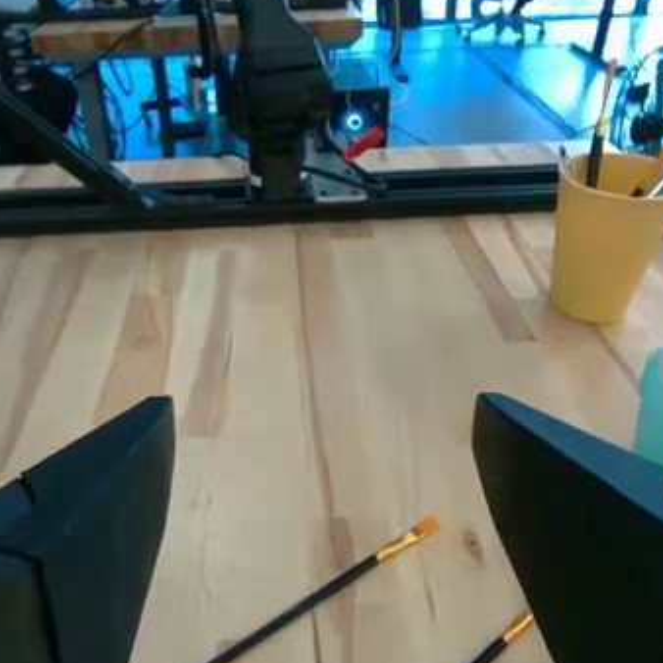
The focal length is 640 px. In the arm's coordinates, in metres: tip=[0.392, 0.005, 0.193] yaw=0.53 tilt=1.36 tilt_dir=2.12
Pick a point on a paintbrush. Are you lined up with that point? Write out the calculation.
Paintbrush: pixel (428, 526)
Where the gripper would land, going straight down: below the image
Offset right in the image ~ 0.052 m
Offset up in the image ~ 0.139 m
Image right, in the arm's axes = (cos(yaw), sin(yaw)) = (cos(0.53), sin(0.53)) = (0.863, 0.506)
Image up, in the arm's axes = (-sin(yaw), cos(yaw)) = (-0.506, 0.863)
Move = offset right * image right + offset up * image up = 0.052 * (0.863, 0.506) + 0.139 * (-0.506, 0.863) = (-0.025, 0.146) m
Goal = tip + move = (0.392, 0.005) + (-0.025, 0.146) = (0.367, 0.151) m
Distance to move = sqrt((-0.025)**2 + 0.146**2) = 0.148 m
Lined up (within 0.02 m)? 0.148 >= 0.02, so no
